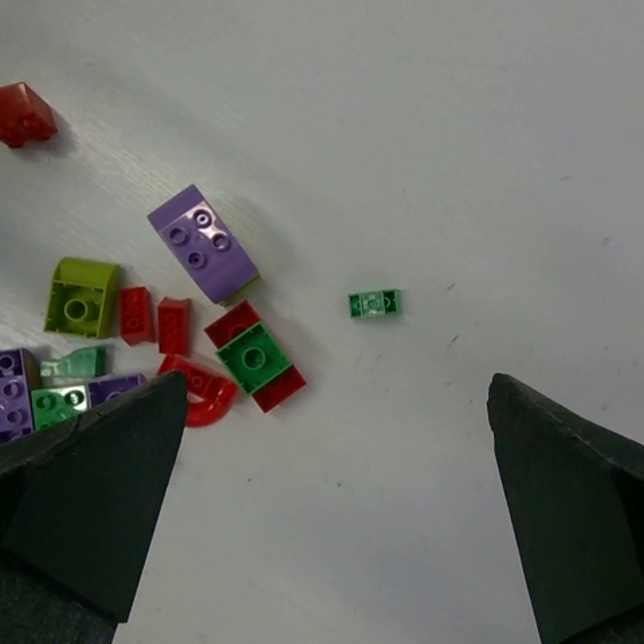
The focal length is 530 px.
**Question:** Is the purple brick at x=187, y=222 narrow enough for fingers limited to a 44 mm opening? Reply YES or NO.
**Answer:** YES

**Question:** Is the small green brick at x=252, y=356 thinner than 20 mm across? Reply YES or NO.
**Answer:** NO

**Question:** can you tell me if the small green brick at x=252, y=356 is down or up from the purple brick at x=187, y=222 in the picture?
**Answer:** down

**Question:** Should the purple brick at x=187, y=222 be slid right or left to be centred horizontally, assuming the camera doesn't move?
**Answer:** right

